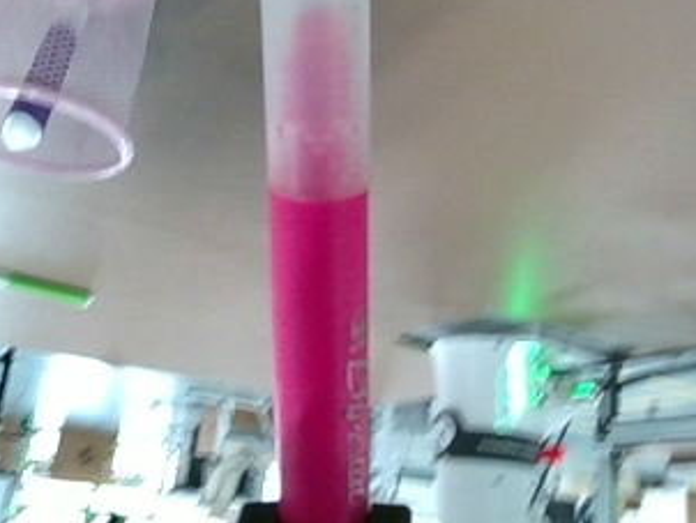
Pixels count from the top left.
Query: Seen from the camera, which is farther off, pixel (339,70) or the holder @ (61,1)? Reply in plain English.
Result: Of pixel (339,70) and the holder @ (61,1), the more remote from the camera is the holder @ (61,1).
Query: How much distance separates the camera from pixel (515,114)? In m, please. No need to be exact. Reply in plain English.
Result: In this image, the depth of pixel (515,114) is roughly 0.54 meters.
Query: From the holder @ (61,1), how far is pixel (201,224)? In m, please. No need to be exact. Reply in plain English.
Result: The distance of the holder @ (61,1) from pixel (201,224) is about 0.43 meters.
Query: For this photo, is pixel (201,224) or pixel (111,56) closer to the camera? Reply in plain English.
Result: Between pixel (201,224) and pixel (111,56), the one that comes first in depth is pixel (111,56).
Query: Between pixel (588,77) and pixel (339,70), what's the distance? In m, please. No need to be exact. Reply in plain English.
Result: Measured in 3D, the distance from pixel (588,77) to pixel (339,70) is 0.40 meters.
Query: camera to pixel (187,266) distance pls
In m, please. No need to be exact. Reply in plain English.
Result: The range from the camera to pixel (187,266) is 0.93 meters.
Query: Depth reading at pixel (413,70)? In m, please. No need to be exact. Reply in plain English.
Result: From the lens, pixel (413,70) is about 0.51 meters away.
